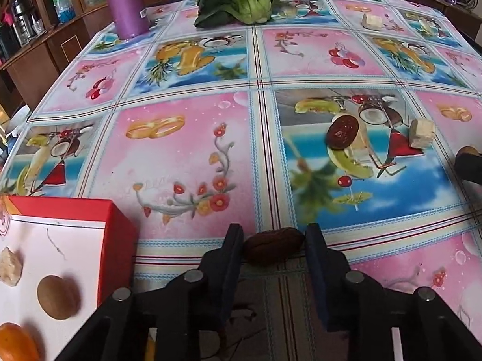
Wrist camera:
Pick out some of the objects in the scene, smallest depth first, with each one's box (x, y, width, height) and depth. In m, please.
brown round nut: [242, 228, 63, 38], 0.113 m
white cube: [409, 119, 27, 30], 0.152 m
brown round nut: [326, 115, 33, 35], 0.158 m
white cube: [362, 13, 21, 18], 0.302 m

